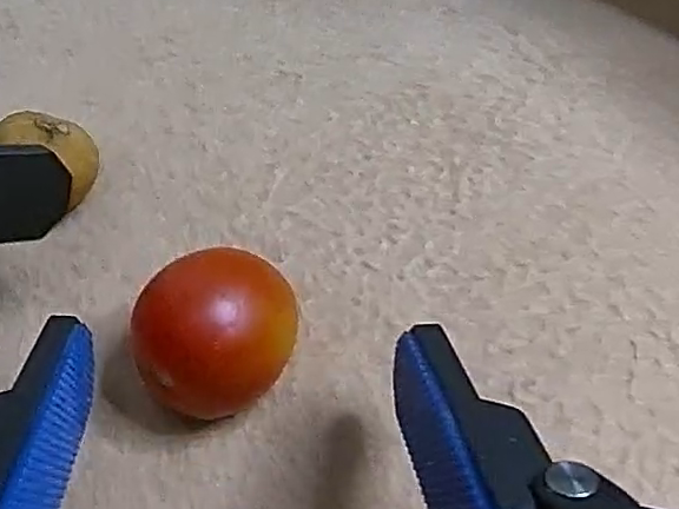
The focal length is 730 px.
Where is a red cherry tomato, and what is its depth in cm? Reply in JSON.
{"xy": [215, 326], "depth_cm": 12.5}
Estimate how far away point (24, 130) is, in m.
0.164
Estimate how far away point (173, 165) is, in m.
0.177
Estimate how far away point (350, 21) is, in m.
0.201
